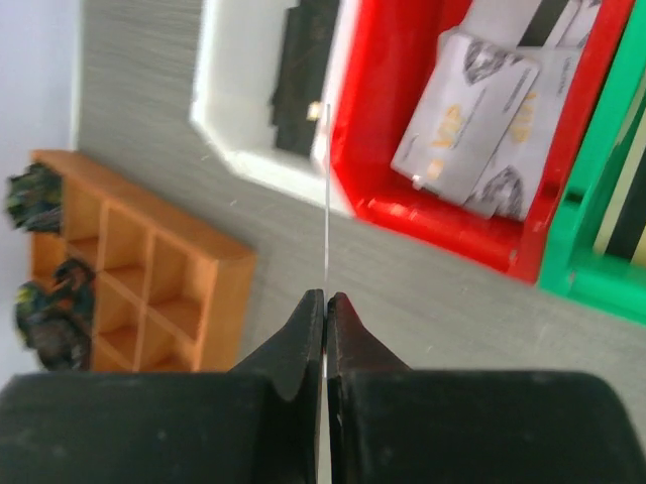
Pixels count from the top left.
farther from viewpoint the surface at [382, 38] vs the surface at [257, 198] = the surface at [257, 198]
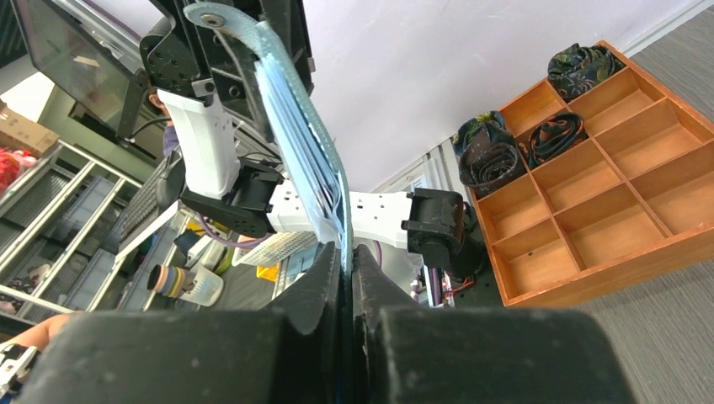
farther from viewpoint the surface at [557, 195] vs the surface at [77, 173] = the surface at [77, 173]
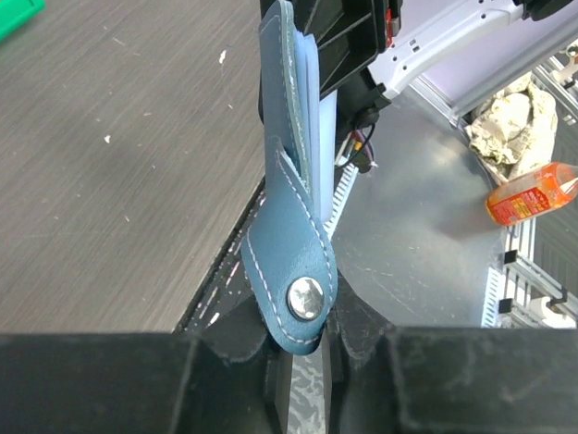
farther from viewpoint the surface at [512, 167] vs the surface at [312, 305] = the surface at [512, 167]
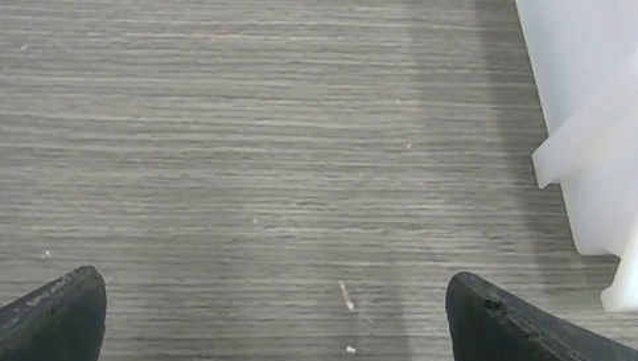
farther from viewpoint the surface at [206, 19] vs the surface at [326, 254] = the surface at [206, 19]
